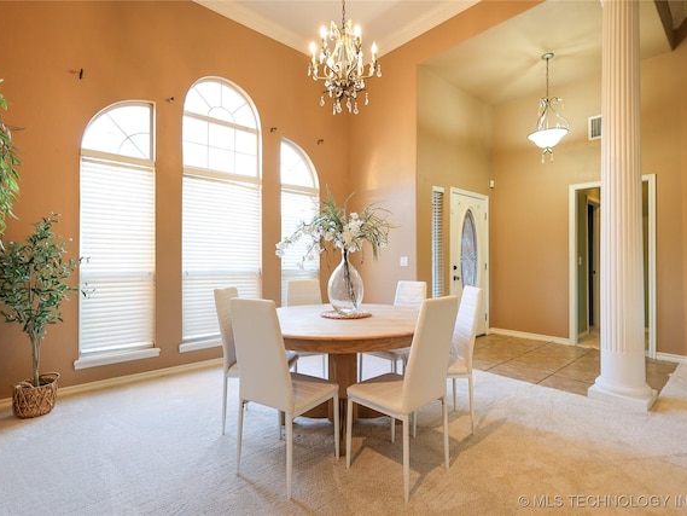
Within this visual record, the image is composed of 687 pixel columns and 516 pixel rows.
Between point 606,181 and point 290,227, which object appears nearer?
point 606,181

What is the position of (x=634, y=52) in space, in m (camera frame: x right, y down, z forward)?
(2.36, -1.66, 2.90)

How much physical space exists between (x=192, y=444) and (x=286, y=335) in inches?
41.3

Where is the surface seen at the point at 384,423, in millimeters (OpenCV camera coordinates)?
(294, 1174, 2585)

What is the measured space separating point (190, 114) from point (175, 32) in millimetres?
789

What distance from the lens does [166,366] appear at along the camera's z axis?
371 centimetres

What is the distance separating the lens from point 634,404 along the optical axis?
8.97ft

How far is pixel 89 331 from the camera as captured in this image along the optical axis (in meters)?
3.33

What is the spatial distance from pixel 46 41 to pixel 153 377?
3.05 m

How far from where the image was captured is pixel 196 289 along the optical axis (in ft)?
13.0

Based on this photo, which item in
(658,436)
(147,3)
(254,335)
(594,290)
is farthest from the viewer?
(594,290)

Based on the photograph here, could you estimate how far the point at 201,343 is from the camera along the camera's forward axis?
12.9 ft

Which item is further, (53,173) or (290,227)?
(290,227)

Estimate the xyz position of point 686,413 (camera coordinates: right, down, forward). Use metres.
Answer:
(2.56, 1.16, 2.66)

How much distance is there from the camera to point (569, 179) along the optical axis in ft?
15.8

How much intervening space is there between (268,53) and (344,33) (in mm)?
2067

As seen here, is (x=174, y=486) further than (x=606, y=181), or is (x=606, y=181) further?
(x=606, y=181)

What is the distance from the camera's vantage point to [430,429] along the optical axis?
96.9 inches

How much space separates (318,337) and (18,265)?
2343 millimetres

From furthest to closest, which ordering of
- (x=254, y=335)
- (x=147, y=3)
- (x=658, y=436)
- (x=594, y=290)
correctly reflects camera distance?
(x=594, y=290) → (x=147, y=3) → (x=658, y=436) → (x=254, y=335)

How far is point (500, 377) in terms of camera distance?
3.54 meters

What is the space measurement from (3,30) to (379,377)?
3851mm

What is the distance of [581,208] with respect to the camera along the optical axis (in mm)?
5002
